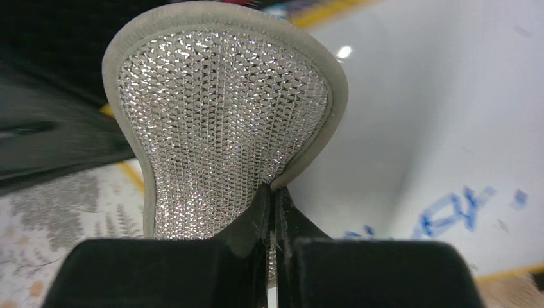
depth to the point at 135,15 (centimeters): 29
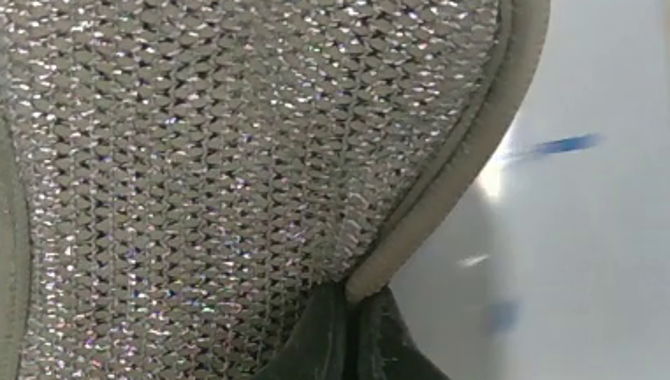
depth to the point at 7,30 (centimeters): 12
